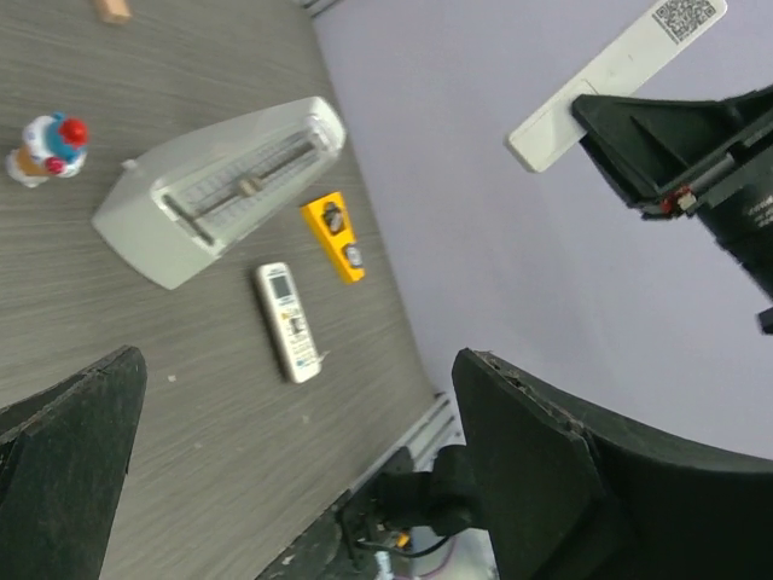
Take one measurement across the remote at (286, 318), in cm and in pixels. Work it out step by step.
Physical span ≈ 13.1 cm
Endpoints: (268, 263), (306, 379)
Span in the image = √((306 - 268)² + (379 - 263)²) = 122 px
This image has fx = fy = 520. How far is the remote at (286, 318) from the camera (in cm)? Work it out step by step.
Distance = focal length · physical span / span in the image = 520 · 13.1 / 122 = 55.8 cm
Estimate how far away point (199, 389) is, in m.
0.465
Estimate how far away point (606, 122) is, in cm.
33.2
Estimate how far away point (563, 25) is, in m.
0.743
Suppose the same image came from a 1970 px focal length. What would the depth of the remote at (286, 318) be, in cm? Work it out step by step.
Distance = focal length · physical span / span in the image = 1970 · 13.1 / 122 = 211.5 cm
